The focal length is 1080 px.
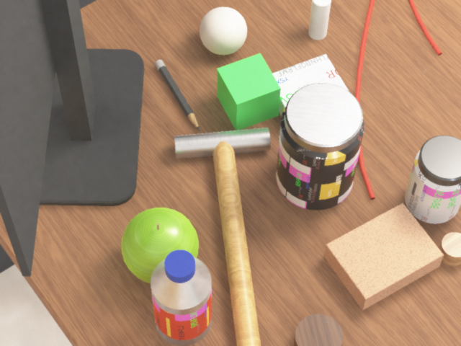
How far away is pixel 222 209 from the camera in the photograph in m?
1.212

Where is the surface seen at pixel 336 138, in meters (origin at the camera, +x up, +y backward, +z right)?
(0.036, -1.126, 0.110)

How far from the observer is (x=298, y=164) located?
3.806 feet

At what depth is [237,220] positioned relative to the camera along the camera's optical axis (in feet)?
3.935

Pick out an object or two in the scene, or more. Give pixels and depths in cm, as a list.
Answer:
- box (382,256): 117.3 cm
- bottle (181,298): 106.4 cm

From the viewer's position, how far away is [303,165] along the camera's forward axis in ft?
3.791

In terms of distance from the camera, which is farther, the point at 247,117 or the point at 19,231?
the point at 247,117

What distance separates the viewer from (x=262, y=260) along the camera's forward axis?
1.201 metres

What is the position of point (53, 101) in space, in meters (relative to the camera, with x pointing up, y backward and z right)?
(0.086, -1.298, -0.212)

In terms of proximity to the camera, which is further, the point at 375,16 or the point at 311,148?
the point at 375,16

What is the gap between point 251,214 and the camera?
4.041ft

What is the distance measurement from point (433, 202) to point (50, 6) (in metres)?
0.459

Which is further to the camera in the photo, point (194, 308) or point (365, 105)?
point (365, 105)

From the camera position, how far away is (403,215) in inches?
47.22

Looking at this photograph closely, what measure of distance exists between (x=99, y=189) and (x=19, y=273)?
3.007ft

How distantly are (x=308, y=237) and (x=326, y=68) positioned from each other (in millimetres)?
217

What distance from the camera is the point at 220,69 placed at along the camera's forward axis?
1268mm

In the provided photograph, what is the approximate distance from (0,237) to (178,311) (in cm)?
25.8
